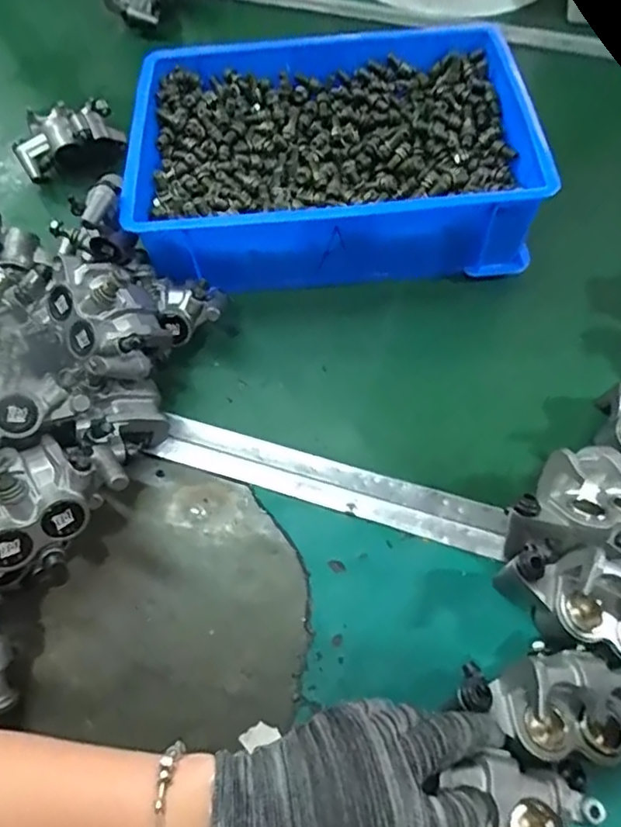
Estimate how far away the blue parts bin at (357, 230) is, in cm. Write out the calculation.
Edges: (121, 199), (560, 174)
Physical span ≈ 41.9 cm
Span in pixels = √((560 − 121)² + (199 − 174)²) = 440 px
Focal length ≈ 590 px
Depth = focal length × physical span / span in pixels = 590 × 41.9 / 440 = 56.2 cm
